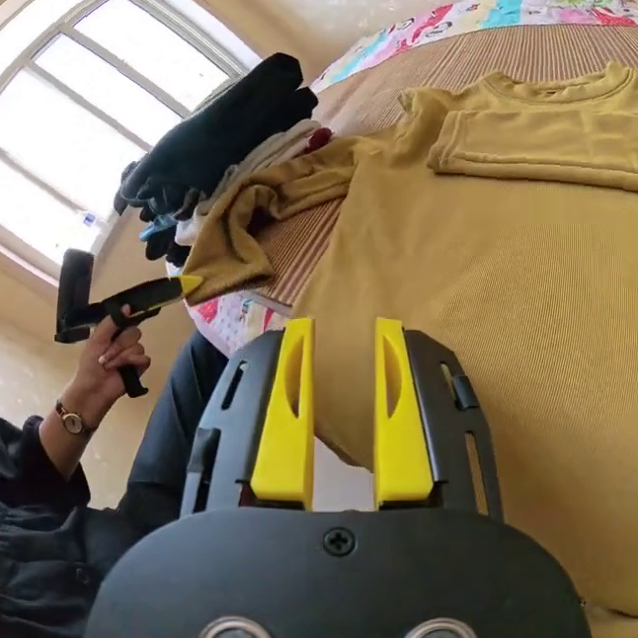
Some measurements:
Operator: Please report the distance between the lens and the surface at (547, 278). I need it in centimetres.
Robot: 11.7
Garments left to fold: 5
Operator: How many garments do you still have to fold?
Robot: 5 garments
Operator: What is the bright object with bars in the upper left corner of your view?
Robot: window
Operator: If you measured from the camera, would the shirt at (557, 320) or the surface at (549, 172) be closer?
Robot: shirt at (557, 320)
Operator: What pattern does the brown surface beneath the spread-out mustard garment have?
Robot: striped
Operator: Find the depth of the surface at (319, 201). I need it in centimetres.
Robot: 32.1
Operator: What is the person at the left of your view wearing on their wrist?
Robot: watch
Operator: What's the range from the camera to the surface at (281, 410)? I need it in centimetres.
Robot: 7.8
